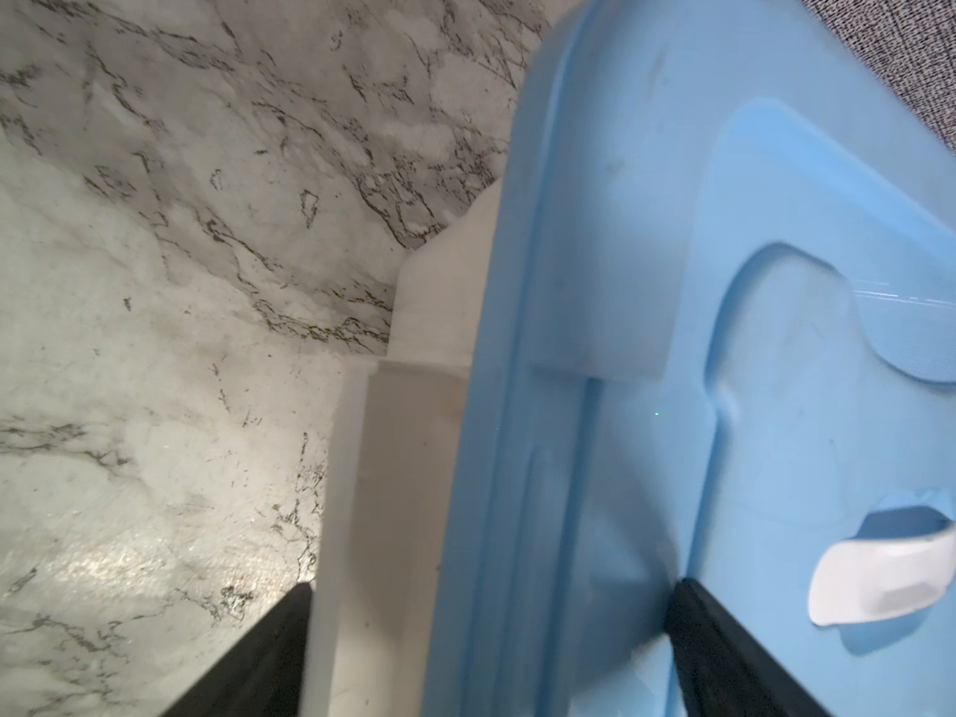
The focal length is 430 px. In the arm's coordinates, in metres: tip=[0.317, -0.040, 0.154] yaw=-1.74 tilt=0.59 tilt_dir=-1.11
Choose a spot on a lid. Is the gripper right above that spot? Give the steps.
Lid: at (775, 356)
Going straight down, the gripper lands at: (486, 610)
Gap right in the picture ≈ 0.055 m
Gap up in the picture ≈ 0.052 m
Picture right, in the arm's axes = (cos(yaw), sin(yaw)) = (cos(-1.74), sin(-1.74)) = (-0.168, -0.986)
Picture up, in the arm's axes = (-sin(yaw), cos(yaw)) = (0.986, -0.168)
Move = gap right · picture right + gap up · picture up = 0.055 · (-0.168, -0.986) + 0.052 · (0.986, -0.168) = (0.042, -0.063) m
New position = tip + move = (0.317, -0.040) + (0.042, -0.063) = (0.359, -0.103) m
Length of the move = √(0.042² + (-0.063)²) = 0.076 m
Lined up (within 0.02 m)? 0.076 ≥ 0.02, so no
